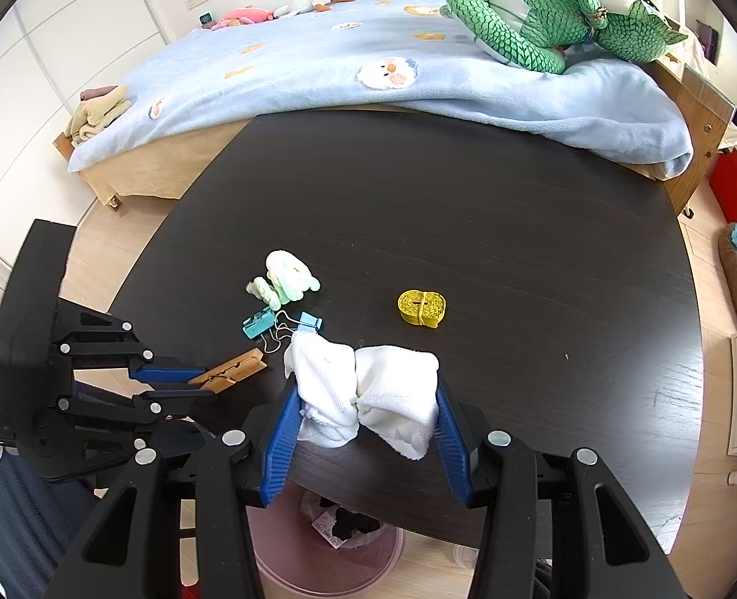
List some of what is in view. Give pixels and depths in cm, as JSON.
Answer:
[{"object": "blue blanket", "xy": [364, 69], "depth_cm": 33.7}, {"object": "crumpled white cloth", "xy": [364, 389], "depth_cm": 10.6}, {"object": "pink bin", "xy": [329, 560], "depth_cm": 35.2}]

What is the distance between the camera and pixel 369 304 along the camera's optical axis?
0.703 feet

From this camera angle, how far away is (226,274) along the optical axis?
251 mm

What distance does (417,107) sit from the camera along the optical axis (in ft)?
1.061

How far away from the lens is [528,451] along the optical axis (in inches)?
2.70

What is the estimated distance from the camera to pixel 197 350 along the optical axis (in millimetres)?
219

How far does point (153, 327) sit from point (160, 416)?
5.04 inches

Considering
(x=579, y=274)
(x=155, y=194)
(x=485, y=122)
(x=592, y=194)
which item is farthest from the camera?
(x=155, y=194)

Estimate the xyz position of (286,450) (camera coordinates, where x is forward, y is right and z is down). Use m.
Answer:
(0.086, -0.025, 0.047)

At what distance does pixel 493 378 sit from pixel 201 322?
0.226m

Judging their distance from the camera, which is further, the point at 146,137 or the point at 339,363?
the point at 146,137

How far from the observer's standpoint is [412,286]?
0.708ft

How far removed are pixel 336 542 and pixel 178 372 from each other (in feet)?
1.389

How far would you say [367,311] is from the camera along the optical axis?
212 millimetres

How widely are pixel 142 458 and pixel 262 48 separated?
946 mm

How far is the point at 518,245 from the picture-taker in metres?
0.218

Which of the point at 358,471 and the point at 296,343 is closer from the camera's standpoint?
the point at 296,343

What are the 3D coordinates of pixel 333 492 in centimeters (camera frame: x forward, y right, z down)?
(15.8, -2.0, 11.5)
